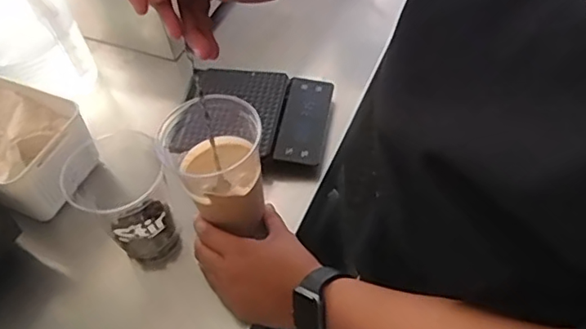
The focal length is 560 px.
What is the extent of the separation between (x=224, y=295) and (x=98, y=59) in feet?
1.391

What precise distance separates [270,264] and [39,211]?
0.935 ft

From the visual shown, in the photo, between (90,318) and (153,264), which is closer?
(153,264)

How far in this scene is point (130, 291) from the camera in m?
1.065

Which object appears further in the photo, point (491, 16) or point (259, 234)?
point (259, 234)

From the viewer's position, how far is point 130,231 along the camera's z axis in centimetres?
53.8

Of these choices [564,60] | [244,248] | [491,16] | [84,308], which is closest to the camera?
[564,60]

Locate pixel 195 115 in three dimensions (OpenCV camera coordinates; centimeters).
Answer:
(-9.6, -4.8, 55.8)

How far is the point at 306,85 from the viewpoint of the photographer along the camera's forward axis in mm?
696

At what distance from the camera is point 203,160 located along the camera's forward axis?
566 millimetres

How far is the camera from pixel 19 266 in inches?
23.89

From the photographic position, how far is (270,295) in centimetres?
50.8

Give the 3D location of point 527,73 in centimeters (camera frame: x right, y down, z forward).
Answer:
(10.8, -4.2, 25.6)

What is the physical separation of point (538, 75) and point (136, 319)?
97.6 centimetres

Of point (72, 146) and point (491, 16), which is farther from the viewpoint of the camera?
point (72, 146)

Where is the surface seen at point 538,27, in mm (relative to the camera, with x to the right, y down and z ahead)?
(114, -64, 257)

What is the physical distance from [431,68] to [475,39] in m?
0.042

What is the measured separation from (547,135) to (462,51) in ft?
0.332

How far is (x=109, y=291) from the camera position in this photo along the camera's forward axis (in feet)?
3.406

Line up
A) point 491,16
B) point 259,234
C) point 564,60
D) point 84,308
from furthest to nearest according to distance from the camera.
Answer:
point 84,308, point 259,234, point 491,16, point 564,60

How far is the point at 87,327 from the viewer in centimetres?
101.3

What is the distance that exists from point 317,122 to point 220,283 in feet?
0.744

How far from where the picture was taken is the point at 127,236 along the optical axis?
1.784ft
